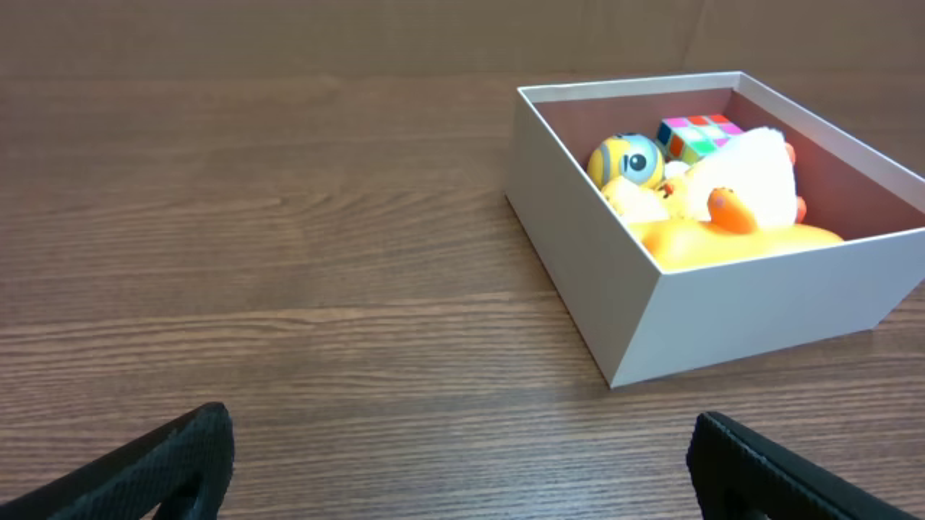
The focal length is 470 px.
- To grab the yellow ball, do I steer left or right?
- right
- To grab the multicoloured cube, do I steer left or right?
- right
- To grab the orange toy at (688, 244), do I steer left or right?
- right
- How far ahead of the fingertips is the yellow ball, measured along the gripper's pointing direction?
- 27.4 cm
